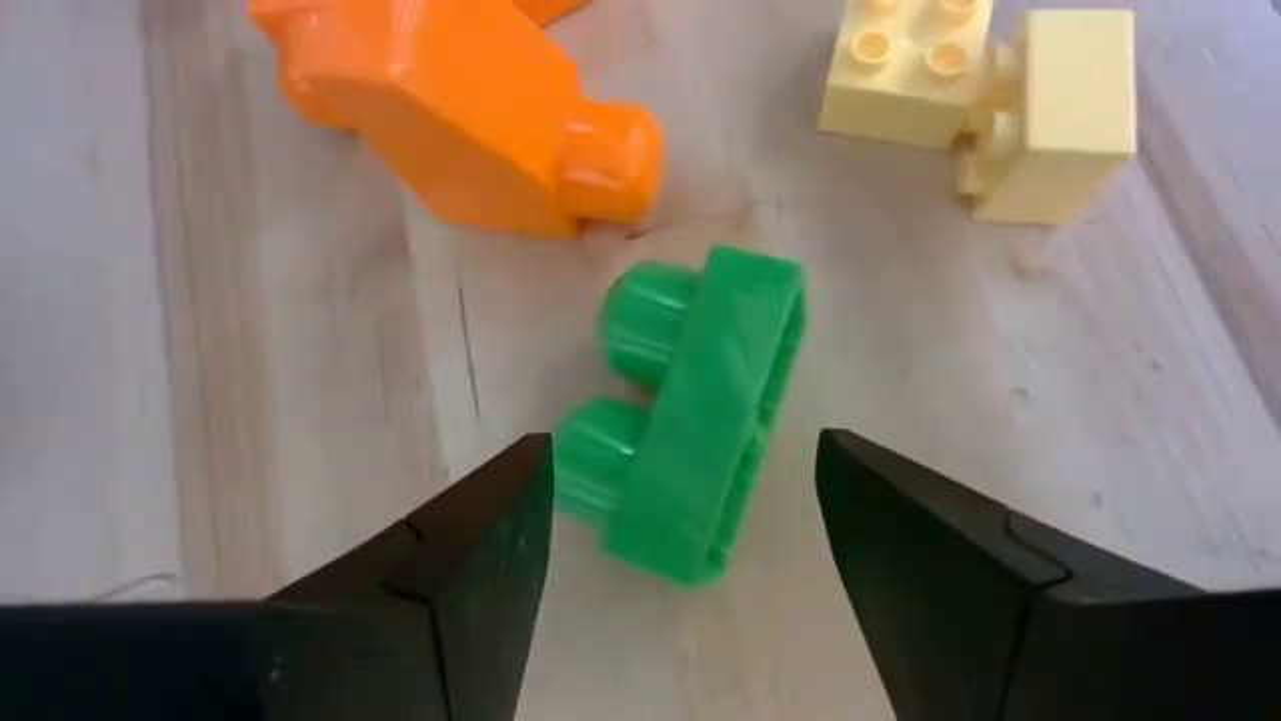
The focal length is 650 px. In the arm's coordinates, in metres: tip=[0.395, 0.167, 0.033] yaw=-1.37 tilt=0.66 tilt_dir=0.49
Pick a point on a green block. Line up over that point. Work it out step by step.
Green block: at (691, 409)
Spot straight below the gripper: (706, 471)
Gap right in the image ≈ -0.003 m
Gap up in the image ≈ 0.012 m
Image right, in the arm's axes = (cos(yaw), sin(yaw)) = (cos(-1.37), sin(-1.37)) = (0.199, -0.980)
Image up, in the arm's axes = (-sin(yaw), cos(yaw)) = (0.980, 0.199)
Move = gap right × image right + gap up × image up = -0.003 × (0.199, -0.980) + 0.012 × (0.980, 0.199) = (0.011, 0.005) m
New position = tip + move = (0.395, 0.167) + (0.011, 0.005) = (0.406, 0.172) m
Distance to move = √(0.011² + 0.005²) = 0.012 m
Lined up before moving (within 0.02 m)? 0.012 < 0.02, so yes
